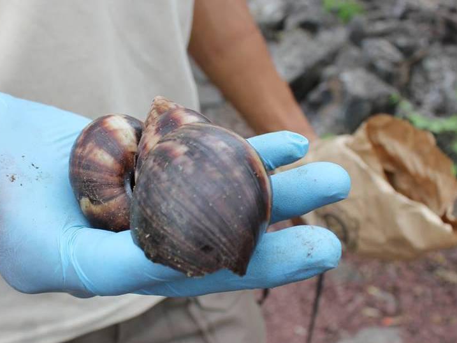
Q: Tell me the distance between the brown paper bag at pixel (390, 190) and the blue latex glove at pixel (46, 217).
A: The real-world distance between the brown paper bag at pixel (390, 190) and the blue latex glove at pixel (46, 217) is approximately 23.0 cm.
Q: How far into the scene is the blue latex glove, counting from the camera?
A: The distance between the camera and the blue latex glove comes out to 33.2 cm.
Q: From where this photo was taken, how far away is the brown paper bag at pixel (390, 190)?
A: The brown paper bag at pixel (390, 190) sits 47.9 cm from the camera.
Q: How far back from the lens is pixel (88, 80)?
A: Along the camera's viewing axis, pixel (88, 80) is 40.9 cm out.
Q: Using depth, how far is pixel (50, 255) from pixel (201, 230)?
A: Between pixel (50, 255) and pixel (201, 230), the distance is 6.4 cm.
Q: Calculate the distance from pixel (259, 195) to pixel (88, 80).
A: A straight line from pixel (259, 195) to pixel (88, 80) would be 13.7 cm long.
Q: camera to pixel (201, 230) distance pls
A: From where the picture was taken, pixel (201, 230) is about 29.9 cm away.
